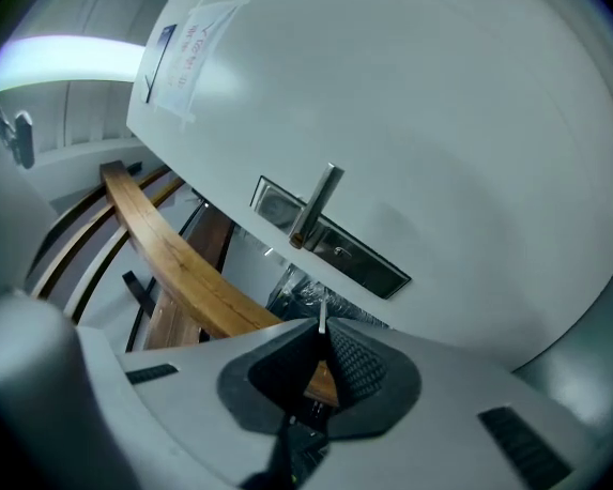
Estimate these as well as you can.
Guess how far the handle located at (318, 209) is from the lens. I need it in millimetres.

202mm

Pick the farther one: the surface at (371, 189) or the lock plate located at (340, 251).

The lock plate located at (340, 251)

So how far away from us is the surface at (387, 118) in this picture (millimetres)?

173mm

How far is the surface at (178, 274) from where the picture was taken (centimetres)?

48.7cm

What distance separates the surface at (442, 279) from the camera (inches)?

9.4in

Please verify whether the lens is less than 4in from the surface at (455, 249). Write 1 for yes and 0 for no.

0

